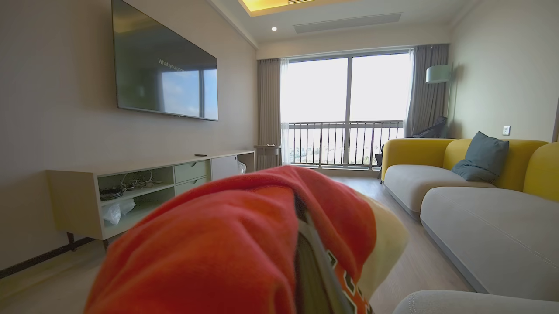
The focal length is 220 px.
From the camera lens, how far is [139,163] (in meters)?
1.413

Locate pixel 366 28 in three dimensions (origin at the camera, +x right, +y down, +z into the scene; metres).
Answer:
(1.241, -1.834, 3.052)

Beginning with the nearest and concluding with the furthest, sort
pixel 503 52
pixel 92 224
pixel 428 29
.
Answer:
pixel 92 224
pixel 503 52
pixel 428 29

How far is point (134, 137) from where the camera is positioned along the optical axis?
1.560 metres

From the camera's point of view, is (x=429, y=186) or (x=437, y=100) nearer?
(x=429, y=186)

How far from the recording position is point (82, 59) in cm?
121.4

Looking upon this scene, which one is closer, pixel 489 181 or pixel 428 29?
pixel 489 181

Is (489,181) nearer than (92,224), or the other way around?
(92,224)

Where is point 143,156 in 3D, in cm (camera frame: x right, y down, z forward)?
(-103.9, -0.2, 163.9)

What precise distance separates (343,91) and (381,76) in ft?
1.879

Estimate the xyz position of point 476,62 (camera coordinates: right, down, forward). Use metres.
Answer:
(2.092, -1.008, 2.219)

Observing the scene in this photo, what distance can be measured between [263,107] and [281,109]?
30.8 centimetres

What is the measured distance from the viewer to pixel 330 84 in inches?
136.69

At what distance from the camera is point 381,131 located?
333.8 centimetres

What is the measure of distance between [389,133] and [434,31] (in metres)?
1.465

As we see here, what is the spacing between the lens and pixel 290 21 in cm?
290.0

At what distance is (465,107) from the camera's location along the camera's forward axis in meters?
2.414

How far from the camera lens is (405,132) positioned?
3.135 metres

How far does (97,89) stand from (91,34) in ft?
1.056

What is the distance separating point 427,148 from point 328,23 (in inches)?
81.35

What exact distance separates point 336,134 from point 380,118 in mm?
690

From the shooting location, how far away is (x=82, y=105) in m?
1.234

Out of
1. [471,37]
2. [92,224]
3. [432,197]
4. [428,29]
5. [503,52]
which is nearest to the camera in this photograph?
[92,224]
